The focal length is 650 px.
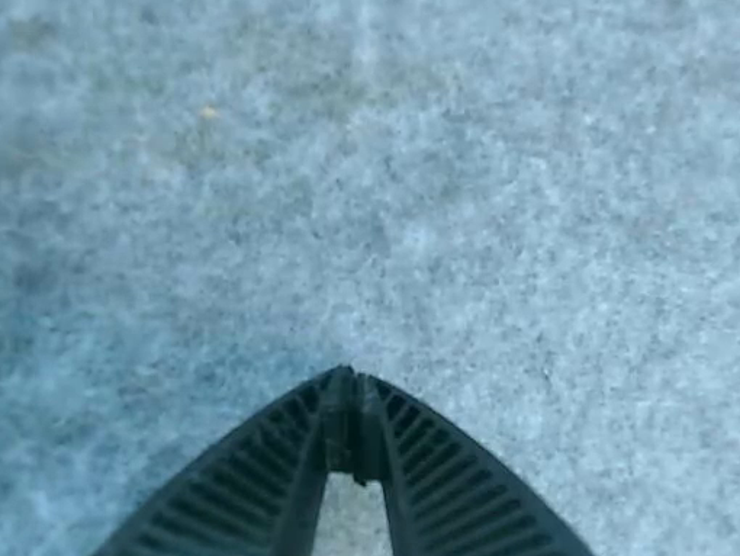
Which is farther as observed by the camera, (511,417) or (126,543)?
(511,417)

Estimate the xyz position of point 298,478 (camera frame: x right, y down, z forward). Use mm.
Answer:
(-10, 29, 95)

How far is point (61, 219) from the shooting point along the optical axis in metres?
0.12

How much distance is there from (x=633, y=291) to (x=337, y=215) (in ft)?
0.21

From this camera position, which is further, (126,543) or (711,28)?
(711,28)

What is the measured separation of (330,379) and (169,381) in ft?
0.10

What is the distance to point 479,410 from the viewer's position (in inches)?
5.13

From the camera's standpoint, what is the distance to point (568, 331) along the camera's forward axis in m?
0.13

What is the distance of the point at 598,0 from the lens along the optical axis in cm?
13.4

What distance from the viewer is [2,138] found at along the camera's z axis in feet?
0.41

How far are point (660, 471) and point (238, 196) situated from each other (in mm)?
101

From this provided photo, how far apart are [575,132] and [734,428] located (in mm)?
69

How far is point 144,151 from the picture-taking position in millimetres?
126

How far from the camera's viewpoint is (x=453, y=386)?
130 mm

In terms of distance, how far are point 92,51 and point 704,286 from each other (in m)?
0.13

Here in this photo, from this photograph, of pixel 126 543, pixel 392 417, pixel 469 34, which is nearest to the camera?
pixel 126 543

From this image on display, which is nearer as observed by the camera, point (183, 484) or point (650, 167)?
point (183, 484)

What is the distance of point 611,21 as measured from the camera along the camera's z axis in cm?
13.4

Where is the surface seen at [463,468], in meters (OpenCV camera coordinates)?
(0.014, 0.028, 0.096)

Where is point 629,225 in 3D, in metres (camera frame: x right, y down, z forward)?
(0.054, -0.011, 0.134)

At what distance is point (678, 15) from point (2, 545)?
0.17 meters

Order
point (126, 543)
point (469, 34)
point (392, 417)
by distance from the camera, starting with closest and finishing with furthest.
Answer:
point (126, 543) → point (392, 417) → point (469, 34)

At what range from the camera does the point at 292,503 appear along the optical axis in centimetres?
9.1
